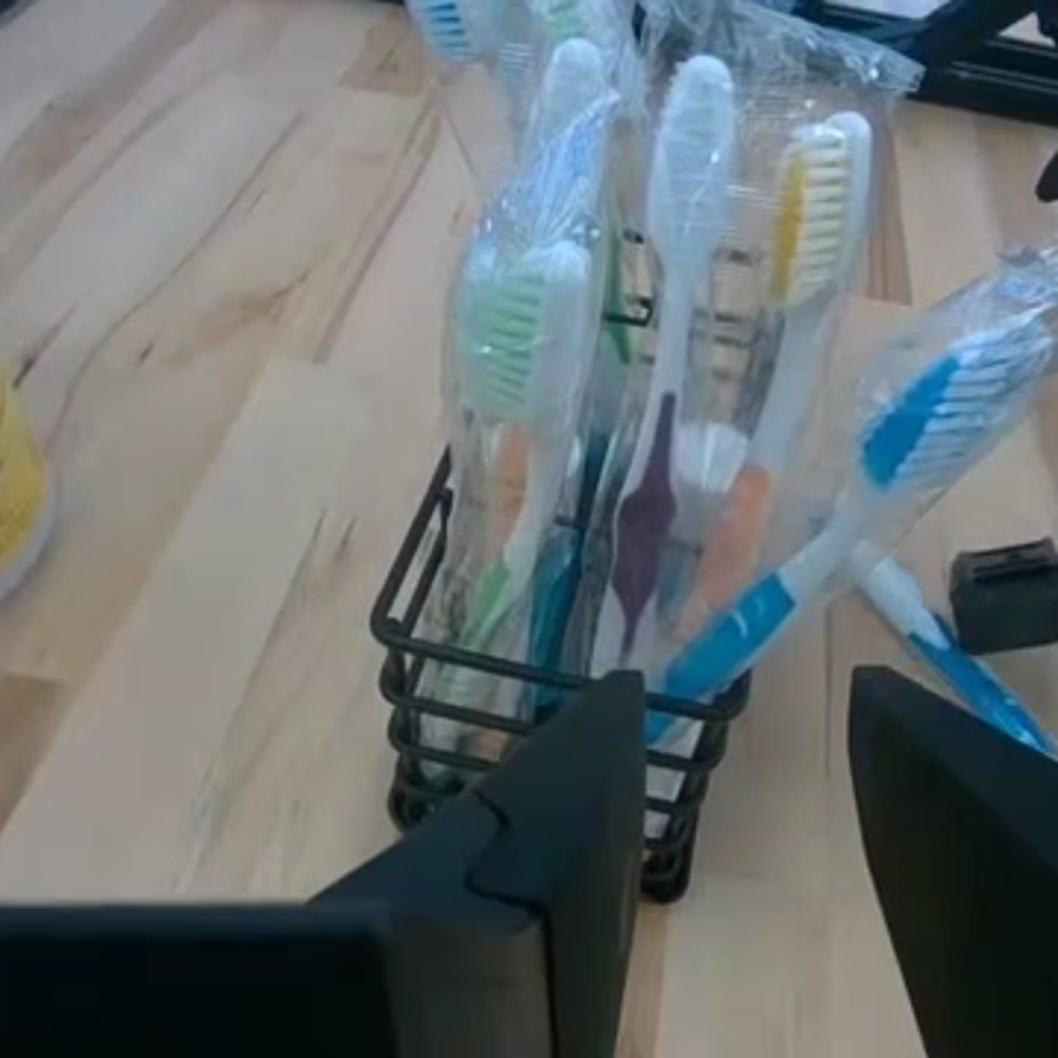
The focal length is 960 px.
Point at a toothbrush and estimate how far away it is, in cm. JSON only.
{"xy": [824, 180], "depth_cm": 14.8}
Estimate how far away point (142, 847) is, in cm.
24.8
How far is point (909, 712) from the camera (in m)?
0.091
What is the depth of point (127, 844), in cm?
24.8
